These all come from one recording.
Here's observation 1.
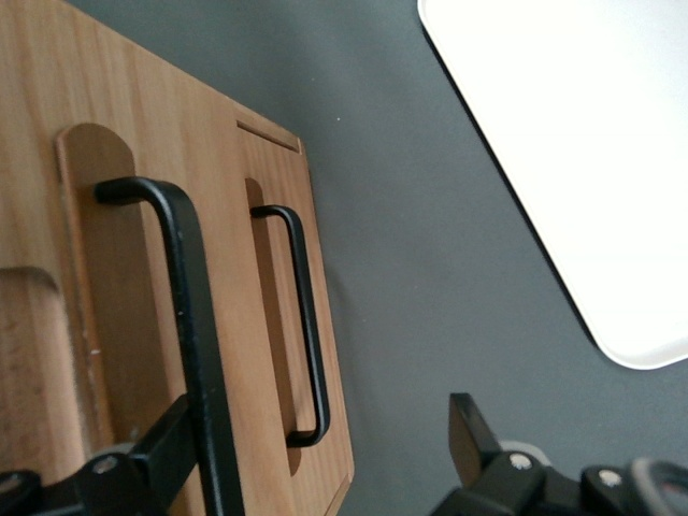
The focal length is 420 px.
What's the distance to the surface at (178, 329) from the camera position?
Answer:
About 0.134 m.
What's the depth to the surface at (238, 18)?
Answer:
Roughly 0.417 m from the viewpoint.
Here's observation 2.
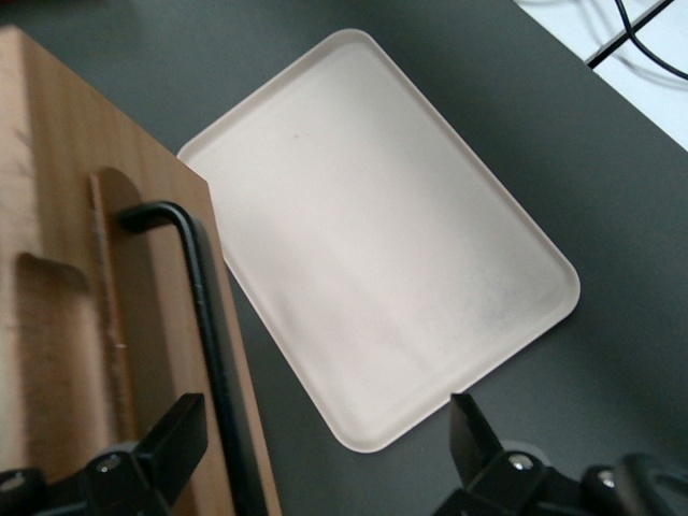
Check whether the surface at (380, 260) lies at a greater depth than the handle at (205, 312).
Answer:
yes
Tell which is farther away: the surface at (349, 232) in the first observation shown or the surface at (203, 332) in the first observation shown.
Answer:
It's the surface at (349, 232) in the first observation shown.
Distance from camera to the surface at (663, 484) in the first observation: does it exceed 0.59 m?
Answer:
no
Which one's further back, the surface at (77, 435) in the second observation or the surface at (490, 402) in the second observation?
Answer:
The surface at (490, 402) in the second observation is further away.
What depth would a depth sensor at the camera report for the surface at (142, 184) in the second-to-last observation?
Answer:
That's 0.141 m.
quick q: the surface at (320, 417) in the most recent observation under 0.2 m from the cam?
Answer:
no
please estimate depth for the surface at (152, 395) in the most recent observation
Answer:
0.163 m.
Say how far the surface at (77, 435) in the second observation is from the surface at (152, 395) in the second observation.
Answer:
I get 0.028 m.
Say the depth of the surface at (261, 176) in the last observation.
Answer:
0.455 m from the camera.
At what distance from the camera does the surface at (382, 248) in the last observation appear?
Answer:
Somewhere near 0.421 m.
